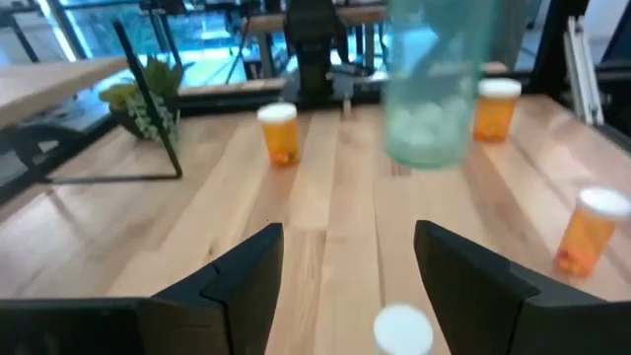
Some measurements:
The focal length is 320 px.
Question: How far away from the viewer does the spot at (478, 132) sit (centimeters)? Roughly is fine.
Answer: The camera is 40 cm from the spot at (478, 132).

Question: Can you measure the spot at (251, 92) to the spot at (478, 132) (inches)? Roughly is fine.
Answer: 15 in or so.

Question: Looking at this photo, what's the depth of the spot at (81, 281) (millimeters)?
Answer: It's 269 mm away.

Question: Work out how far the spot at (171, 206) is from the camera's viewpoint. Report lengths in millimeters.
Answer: 349 mm from the camera.

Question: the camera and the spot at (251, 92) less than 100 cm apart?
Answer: Yep.

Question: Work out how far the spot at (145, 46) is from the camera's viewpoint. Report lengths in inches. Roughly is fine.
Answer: Maybe 137 in.

